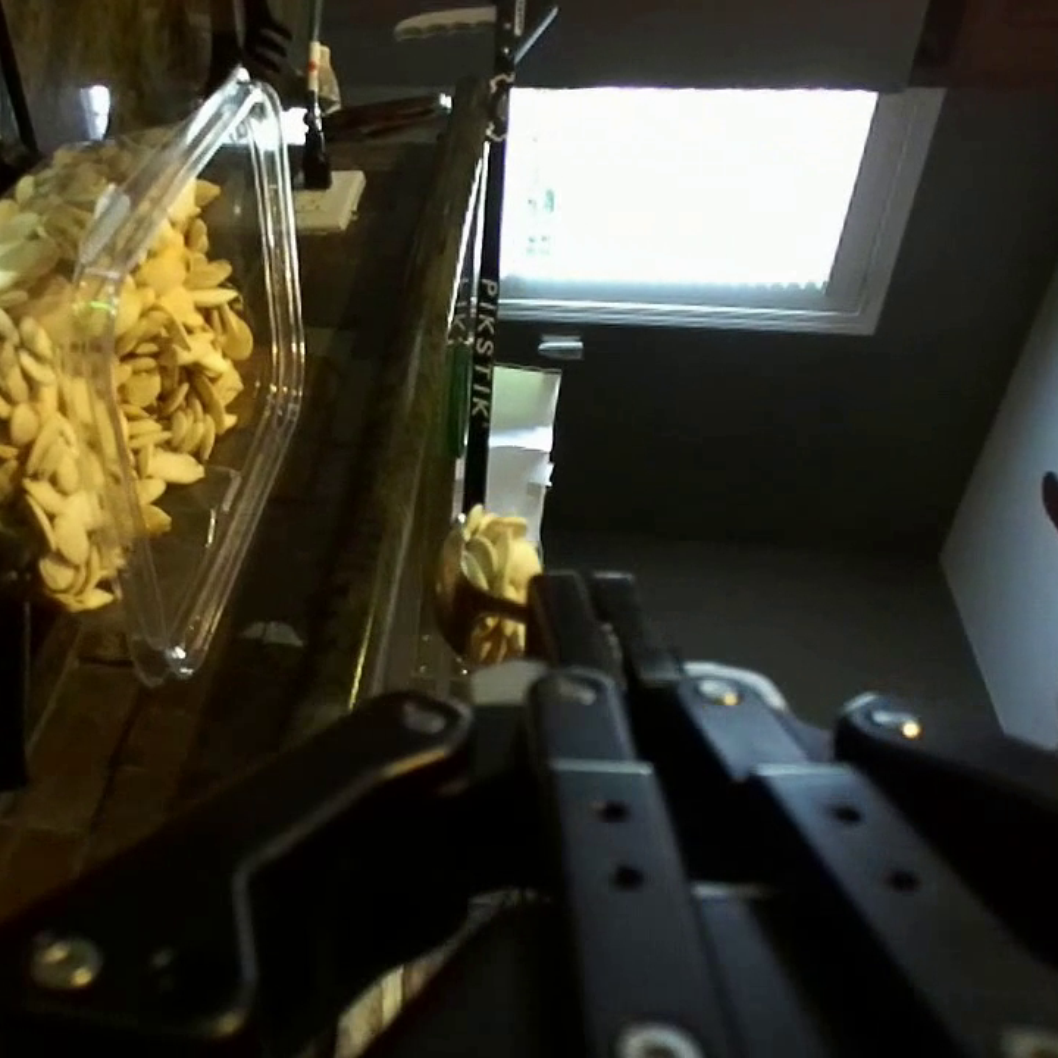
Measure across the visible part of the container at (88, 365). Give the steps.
True size: about 15.6 cm
Edge pixels: (5, 586), (194, 114)
Apparent size = sqrt((194 - 5)^2 + (586 - 114)^2) = 508 px
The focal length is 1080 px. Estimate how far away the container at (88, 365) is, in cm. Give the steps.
Distance = focal length * true size / apparent size = 1080 * 15.6 / 508 = 33.2 cm
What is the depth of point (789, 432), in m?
3.271
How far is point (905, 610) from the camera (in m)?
3.398
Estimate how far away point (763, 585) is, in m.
3.510
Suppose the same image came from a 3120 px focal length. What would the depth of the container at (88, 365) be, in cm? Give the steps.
Distance = focal length * true size / apparent size = 3120 * 15.6 / 508 = 95.8 cm
